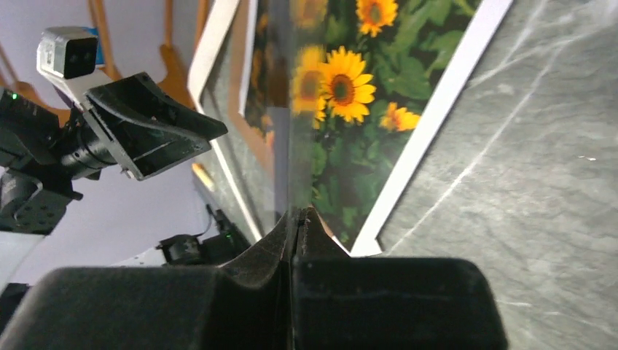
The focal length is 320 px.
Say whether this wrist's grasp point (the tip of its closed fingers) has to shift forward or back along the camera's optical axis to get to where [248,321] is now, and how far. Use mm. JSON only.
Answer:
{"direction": "back", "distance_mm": 102}

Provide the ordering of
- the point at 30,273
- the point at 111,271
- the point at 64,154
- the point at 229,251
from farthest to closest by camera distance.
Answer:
the point at 30,273 > the point at 229,251 > the point at 64,154 > the point at 111,271

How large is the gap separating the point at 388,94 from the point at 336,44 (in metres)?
0.07

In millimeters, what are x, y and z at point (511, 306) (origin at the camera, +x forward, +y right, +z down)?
(207, 130, 88)

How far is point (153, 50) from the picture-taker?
0.69 meters

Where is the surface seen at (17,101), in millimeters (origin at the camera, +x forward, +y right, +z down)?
(312, -297, -72)

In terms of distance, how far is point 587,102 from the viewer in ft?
0.49

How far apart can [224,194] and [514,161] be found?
59.4 centimetres

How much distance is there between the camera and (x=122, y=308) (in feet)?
0.10

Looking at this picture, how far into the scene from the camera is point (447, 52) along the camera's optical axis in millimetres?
198

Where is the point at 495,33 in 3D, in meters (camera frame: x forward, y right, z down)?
(0.175, 0.101, -0.078)

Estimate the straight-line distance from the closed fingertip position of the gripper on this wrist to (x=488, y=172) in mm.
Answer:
127

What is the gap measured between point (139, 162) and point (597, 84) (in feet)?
1.19

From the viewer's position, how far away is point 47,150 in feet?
1.11

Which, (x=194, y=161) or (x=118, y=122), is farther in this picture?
(x=194, y=161)

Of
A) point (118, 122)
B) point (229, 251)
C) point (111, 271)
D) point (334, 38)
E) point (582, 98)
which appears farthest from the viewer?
point (229, 251)

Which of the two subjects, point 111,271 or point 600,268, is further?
point 600,268

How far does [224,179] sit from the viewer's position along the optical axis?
66.0 centimetres

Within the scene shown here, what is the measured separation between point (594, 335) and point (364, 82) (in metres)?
0.22

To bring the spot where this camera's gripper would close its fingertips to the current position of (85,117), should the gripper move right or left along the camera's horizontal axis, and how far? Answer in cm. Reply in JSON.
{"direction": "left", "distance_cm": 22.7}

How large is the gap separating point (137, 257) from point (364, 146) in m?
0.51

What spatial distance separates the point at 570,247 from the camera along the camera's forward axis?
17.1cm

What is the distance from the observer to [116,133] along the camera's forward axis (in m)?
0.31

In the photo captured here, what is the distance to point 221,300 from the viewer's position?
0.04 meters

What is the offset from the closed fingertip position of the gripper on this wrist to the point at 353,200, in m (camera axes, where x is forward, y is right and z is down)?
(0.162, 0.044, 0.007)

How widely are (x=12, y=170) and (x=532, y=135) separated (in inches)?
18.39

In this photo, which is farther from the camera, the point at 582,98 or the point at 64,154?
the point at 64,154
